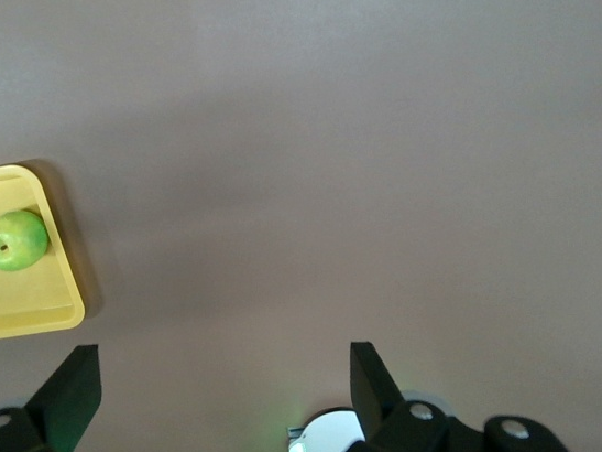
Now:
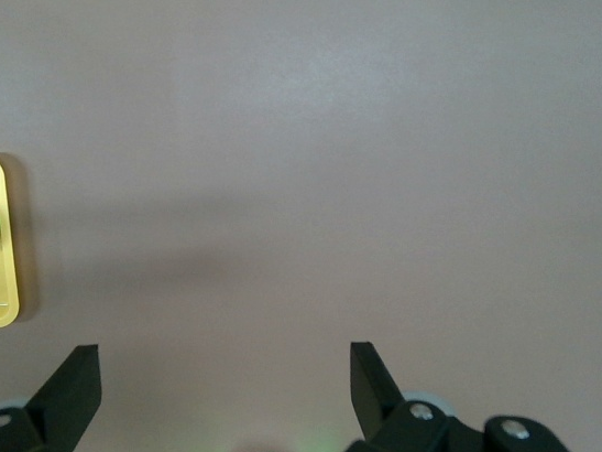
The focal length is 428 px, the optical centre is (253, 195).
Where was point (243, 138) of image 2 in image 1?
[284, 105]
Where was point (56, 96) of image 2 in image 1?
[75, 91]
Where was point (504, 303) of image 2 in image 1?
[585, 241]
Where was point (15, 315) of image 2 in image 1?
[83, 315]
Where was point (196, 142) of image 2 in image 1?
[233, 118]
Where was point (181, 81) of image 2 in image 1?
[205, 52]
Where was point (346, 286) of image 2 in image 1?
[410, 244]
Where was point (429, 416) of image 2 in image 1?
on the gripper
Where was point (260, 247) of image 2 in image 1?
[315, 217]
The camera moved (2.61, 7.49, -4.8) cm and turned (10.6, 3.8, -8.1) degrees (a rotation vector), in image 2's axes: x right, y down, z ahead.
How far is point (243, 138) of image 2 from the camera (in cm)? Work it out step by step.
In image 1: (284, 105)
Lens distortion: small
With the camera's turn undone = (284, 105) rotated by (-10.6, -3.8, 8.1) degrees = (262, 189)
Shift in y = 189 - 138 = 51 px
Pixels from centre = 189 - 195 = -6 px
Depth = (focal length * move down - pixels from centre * move ahead) / shift = (428 * 7.49 - (-6) * (-4.8)) / 51 = (3205.72 - 28.8) / 51 = 3176.92 / 51 = 62.3 cm
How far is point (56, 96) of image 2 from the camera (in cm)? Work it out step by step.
In image 1: (75, 91)
Lens distortion: small
With the camera's turn undone = (75, 91) rotated by (-10.6, -3.8, 8.1) degrees = (58, 144)
Shift in y = 144 - 96 = 48 px
Pixels from centre = 144 - 195 = -51 px
Depth = (focal length * move down - pixels from centre * move ahead) / shift = (428 * 7.49 - (-51) * (-4.8)) / 48 = (3205.72 - 244.8) / 48 = 2960.92 / 48 = 61.7 cm
